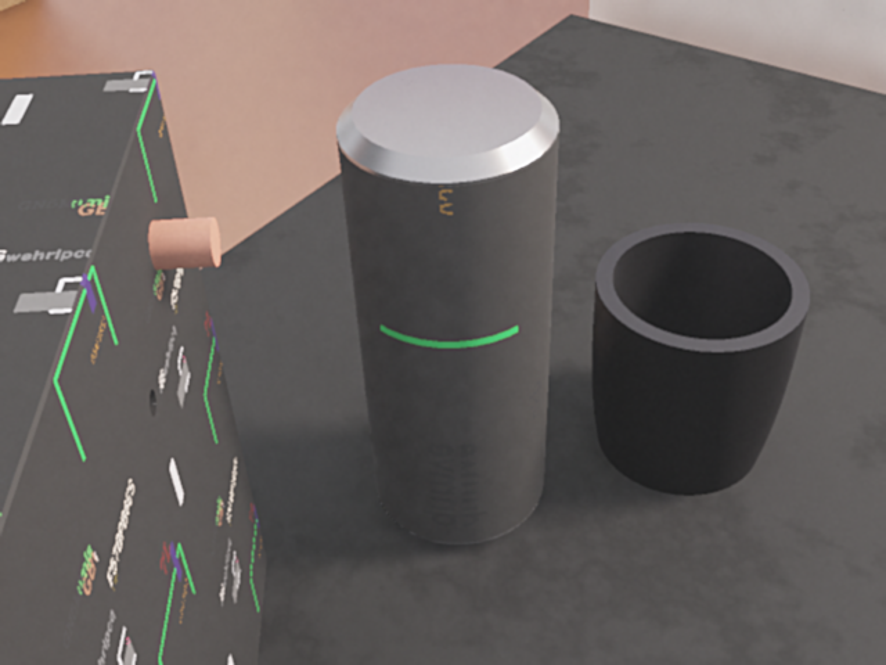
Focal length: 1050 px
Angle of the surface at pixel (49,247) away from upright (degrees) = 90
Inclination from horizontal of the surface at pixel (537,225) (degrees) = 90
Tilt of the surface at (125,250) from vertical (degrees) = 0
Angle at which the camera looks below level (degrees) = 40
